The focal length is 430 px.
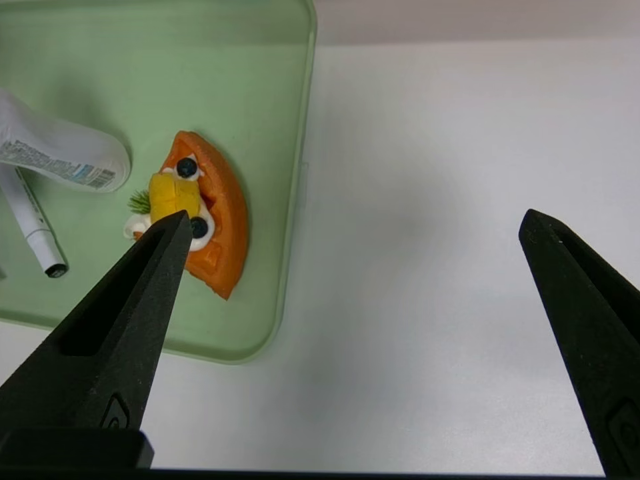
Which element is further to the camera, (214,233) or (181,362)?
(181,362)

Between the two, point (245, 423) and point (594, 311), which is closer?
point (594, 311)

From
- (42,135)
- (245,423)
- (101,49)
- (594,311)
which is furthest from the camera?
(101,49)

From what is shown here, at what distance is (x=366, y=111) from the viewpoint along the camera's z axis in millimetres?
295

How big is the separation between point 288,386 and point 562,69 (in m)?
0.266

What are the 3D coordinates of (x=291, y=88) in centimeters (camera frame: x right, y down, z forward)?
(-2.0, -10.8, 30.9)

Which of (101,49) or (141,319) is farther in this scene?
(101,49)

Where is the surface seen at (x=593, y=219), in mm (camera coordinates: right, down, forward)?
(160, -12, 254)

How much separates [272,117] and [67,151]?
0.444ft

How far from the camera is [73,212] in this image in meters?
0.341

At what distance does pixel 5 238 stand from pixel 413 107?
1.118ft

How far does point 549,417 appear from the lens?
0.810ft

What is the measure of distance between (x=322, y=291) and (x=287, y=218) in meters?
0.054

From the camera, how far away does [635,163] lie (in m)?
0.252

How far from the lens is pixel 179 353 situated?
0.300 meters

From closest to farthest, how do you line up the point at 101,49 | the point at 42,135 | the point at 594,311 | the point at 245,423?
1. the point at 594,311
2. the point at 42,135
3. the point at 245,423
4. the point at 101,49

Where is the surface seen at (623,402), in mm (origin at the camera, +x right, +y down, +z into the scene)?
(48, 26, 68)

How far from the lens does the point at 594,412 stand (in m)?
0.076

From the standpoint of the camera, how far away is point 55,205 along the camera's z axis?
346 millimetres

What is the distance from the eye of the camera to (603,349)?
7.4 centimetres

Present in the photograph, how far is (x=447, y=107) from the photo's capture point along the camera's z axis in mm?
282

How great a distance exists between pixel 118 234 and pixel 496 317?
10.78 inches

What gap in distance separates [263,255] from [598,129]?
0.223m
